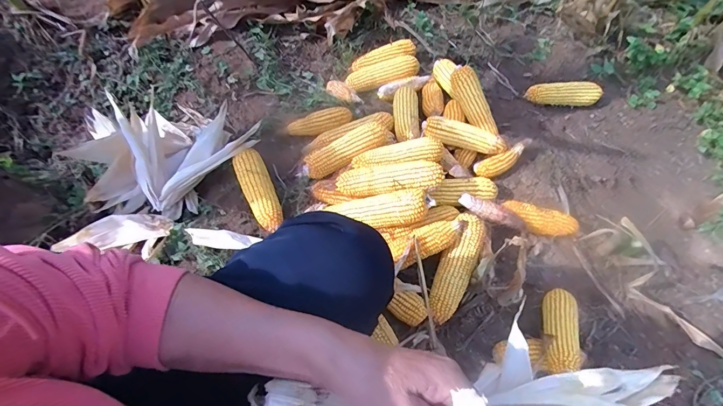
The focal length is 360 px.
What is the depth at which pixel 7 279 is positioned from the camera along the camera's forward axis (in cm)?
21.5

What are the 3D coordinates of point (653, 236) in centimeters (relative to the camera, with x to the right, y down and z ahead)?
(70.5, 8.0, 87.6)

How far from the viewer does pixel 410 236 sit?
664mm

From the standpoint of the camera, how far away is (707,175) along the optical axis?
986 millimetres

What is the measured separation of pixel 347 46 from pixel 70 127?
0.826 metres

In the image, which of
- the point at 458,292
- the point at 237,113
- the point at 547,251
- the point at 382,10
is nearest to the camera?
the point at 458,292

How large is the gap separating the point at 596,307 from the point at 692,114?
2.427ft

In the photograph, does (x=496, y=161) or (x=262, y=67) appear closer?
(x=496, y=161)

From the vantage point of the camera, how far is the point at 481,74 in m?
1.065

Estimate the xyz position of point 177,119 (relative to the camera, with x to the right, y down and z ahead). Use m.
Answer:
(-0.508, -0.231, 1.003)

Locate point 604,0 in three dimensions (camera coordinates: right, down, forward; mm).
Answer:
(707, -591, 1058)

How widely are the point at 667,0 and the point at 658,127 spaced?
0.539m

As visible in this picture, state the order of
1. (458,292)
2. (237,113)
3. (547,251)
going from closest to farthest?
(458,292), (547,251), (237,113)

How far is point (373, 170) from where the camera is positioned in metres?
0.707

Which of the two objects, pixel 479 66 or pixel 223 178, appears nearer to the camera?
pixel 223 178

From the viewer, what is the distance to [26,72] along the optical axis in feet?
3.292

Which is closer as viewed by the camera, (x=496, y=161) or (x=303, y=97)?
(x=496, y=161)

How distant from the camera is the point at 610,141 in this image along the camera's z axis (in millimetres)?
1016

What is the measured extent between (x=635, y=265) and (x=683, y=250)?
0.194 metres

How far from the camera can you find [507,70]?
42.22 inches

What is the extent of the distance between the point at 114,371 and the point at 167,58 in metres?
0.952

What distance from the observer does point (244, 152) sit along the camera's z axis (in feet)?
2.566

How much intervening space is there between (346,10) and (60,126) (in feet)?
2.876
